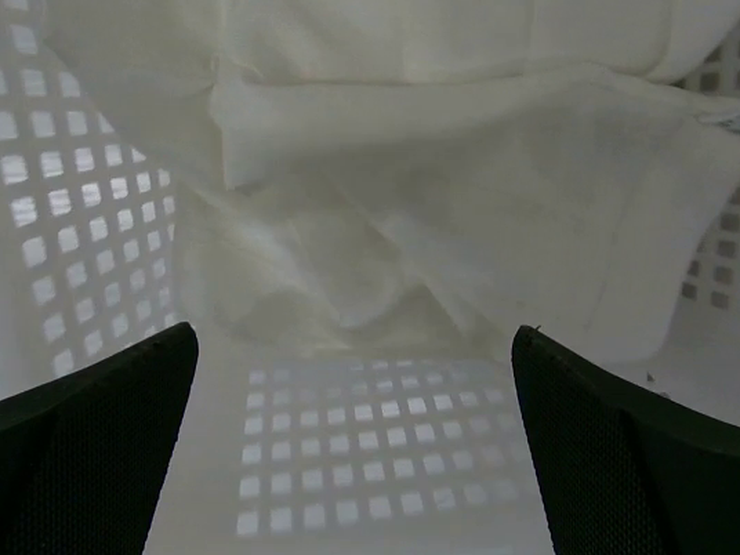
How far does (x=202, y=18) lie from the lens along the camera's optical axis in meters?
0.172

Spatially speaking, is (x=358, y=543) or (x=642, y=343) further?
(x=642, y=343)

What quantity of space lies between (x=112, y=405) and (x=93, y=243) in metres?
0.071

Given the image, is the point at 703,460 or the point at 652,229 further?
the point at 652,229

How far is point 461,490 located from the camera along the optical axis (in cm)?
17.7

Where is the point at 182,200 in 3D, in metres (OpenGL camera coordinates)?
(-0.067, 0.028, -0.194)

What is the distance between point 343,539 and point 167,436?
0.220 ft

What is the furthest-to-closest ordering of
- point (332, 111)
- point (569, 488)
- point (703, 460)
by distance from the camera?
point (332, 111) → point (569, 488) → point (703, 460)

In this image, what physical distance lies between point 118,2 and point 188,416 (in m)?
0.139

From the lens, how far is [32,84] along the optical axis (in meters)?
0.136

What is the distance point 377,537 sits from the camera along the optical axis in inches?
6.50

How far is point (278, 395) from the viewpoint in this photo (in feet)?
0.691

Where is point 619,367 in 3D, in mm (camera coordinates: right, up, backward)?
(98, -35, -211)

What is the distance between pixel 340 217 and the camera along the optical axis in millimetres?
202

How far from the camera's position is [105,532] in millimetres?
101

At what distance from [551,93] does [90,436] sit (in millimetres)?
172

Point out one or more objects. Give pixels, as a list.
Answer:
- white plastic mesh basket (73, 216)

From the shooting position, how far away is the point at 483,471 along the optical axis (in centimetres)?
18.2
